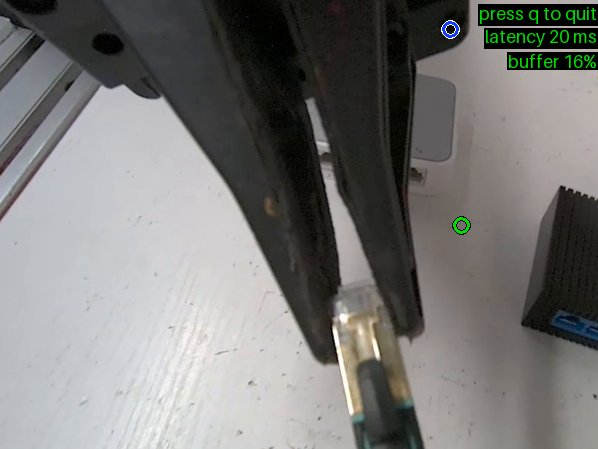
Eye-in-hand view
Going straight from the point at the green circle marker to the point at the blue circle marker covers 135 millimeters.
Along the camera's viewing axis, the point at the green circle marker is 255 millimeters out.
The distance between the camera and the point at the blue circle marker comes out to 138 millimeters.
